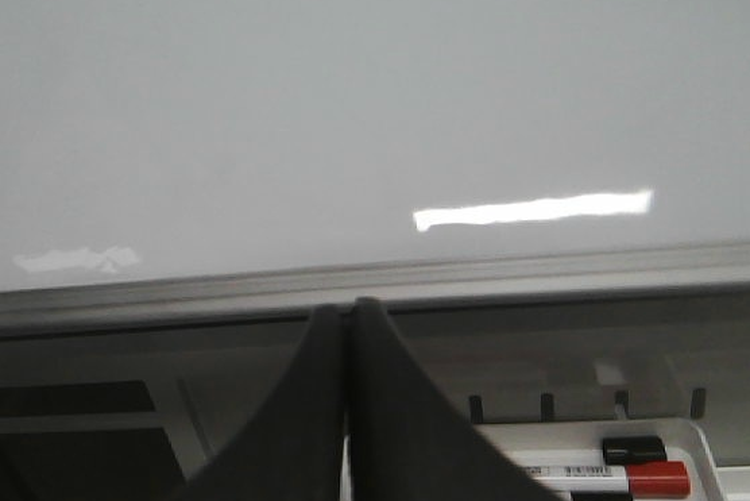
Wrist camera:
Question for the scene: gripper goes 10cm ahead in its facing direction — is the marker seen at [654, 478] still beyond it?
yes
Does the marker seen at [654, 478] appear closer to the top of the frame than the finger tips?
no
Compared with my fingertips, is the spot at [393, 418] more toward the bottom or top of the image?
bottom
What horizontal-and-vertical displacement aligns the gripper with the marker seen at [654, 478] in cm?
16.2cm to the right, 20.4cm down
